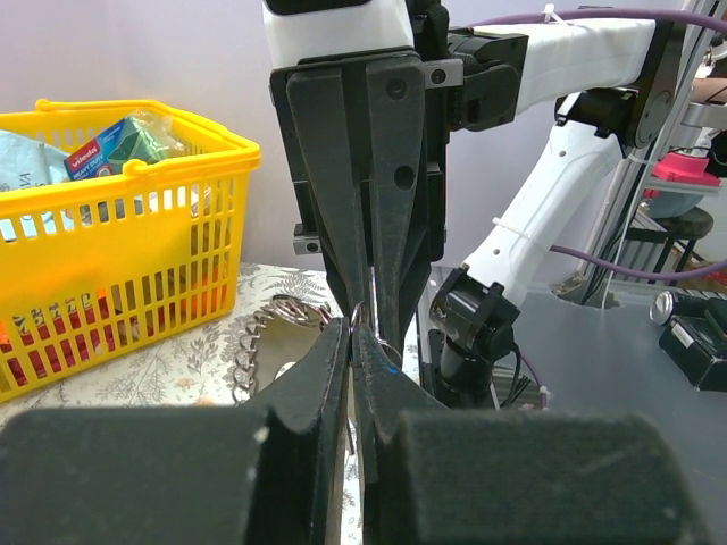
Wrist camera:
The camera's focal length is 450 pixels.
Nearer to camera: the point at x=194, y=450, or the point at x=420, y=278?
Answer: When the point at x=194, y=450 and the point at x=420, y=278 are compared by distance to the camera, the closer is the point at x=194, y=450.
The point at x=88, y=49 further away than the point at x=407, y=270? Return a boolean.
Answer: true
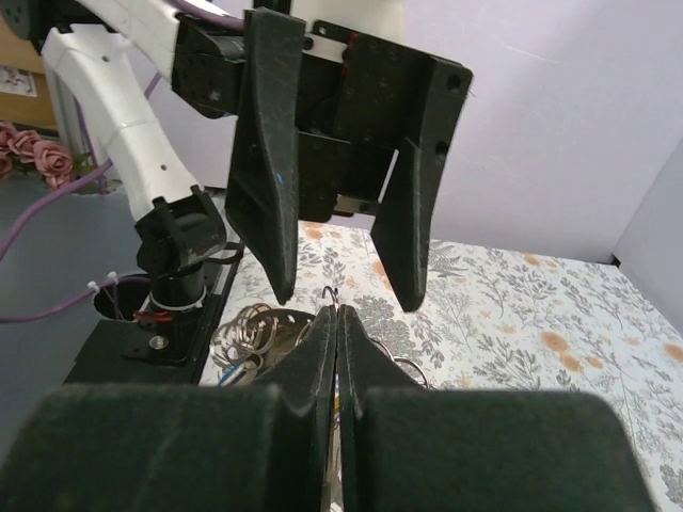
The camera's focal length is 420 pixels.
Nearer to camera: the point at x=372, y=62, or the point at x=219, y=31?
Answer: When the point at x=372, y=62 and the point at x=219, y=31 are compared by distance to the camera, the closer is the point at x=372, y=62.
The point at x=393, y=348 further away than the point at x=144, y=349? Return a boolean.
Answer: true
